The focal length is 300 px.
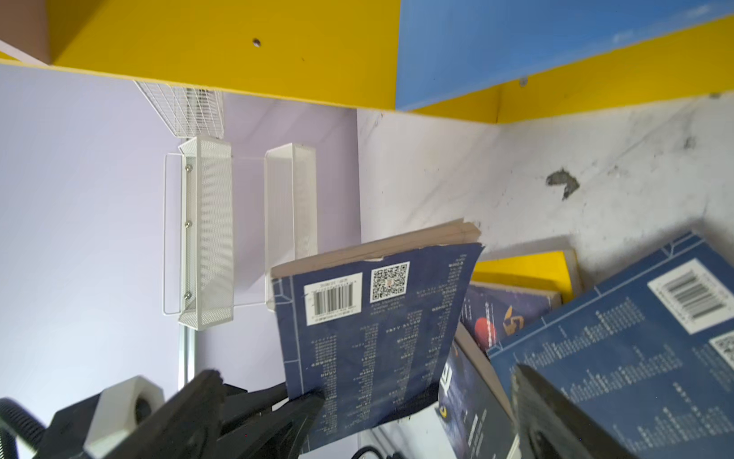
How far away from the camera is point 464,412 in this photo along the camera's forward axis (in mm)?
368

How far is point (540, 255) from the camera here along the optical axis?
0.967 feet

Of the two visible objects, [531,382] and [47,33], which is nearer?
[531,382]

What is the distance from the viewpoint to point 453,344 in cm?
36.5

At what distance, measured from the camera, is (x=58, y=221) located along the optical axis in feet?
1.87

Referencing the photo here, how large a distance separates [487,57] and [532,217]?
0.627 feet

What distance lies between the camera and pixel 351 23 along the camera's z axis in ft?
0.85

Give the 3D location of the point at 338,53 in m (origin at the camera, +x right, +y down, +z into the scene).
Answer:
(-0.026, -0.147, 0.259)

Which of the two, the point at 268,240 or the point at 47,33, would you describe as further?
the point at 268,240

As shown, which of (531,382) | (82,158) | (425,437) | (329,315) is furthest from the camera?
(82,158)

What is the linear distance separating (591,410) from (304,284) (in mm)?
239

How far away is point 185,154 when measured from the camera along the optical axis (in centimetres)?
62.7

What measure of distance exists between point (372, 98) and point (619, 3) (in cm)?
19.0

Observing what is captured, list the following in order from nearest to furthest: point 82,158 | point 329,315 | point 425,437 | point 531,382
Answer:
point 531,382 → point 329,315 → point 425,437 → point 82,158

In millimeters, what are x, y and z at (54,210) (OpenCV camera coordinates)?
(-604, -36, 567)

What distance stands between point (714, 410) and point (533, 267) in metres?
0.14

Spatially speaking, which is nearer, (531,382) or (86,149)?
(531,382)

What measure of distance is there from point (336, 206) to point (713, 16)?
723 mm

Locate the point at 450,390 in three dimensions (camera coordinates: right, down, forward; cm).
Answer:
(10.5, 19.0, 39.8)

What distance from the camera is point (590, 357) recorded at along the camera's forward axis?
0.24 metres

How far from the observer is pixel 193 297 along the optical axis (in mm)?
644

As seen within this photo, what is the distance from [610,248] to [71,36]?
1.392ft

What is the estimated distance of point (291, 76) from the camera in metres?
0.25
